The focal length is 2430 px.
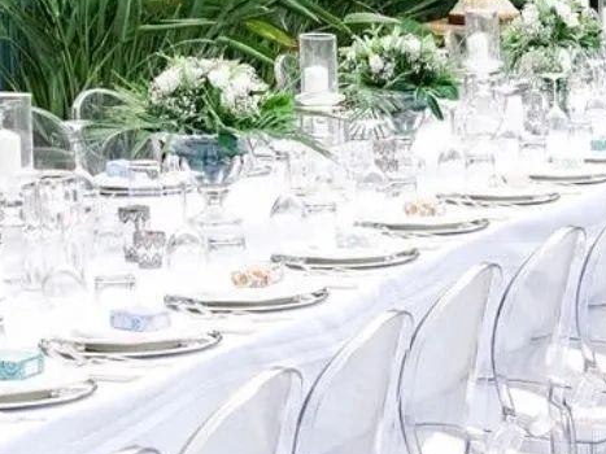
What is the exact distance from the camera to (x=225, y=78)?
5.17 m

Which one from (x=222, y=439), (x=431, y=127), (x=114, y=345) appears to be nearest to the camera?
(x=222, y=439)

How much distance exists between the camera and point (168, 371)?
3764 millimetres

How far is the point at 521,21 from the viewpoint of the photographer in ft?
24.4

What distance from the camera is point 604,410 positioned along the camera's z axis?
5.05m

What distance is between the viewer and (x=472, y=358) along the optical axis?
431cm

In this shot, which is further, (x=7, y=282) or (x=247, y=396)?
(x=7, y=282)

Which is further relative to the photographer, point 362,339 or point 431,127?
point 431,127

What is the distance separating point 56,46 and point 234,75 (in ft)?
13.2

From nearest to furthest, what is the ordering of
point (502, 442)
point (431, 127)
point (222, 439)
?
point (222, 439) → point (502, 442) → point (431, 127)

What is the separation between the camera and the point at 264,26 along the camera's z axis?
949 cm

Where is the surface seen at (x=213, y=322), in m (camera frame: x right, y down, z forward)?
(-0.15, 0.16, 4.19)

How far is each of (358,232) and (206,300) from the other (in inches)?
28.4

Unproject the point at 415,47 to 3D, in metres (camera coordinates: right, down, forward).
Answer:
(0.28, -0.45, 6.08)

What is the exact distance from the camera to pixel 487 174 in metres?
6.04

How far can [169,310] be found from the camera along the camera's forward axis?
419 cm

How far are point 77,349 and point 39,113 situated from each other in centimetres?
195

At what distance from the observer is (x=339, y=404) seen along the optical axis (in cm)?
368

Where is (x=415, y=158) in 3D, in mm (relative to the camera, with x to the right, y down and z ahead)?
(271, -164, 5839)

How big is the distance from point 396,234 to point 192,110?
20.0 inches

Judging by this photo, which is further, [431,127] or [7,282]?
[431,127]

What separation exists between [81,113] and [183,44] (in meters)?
2.69

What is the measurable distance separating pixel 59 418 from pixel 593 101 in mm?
3969
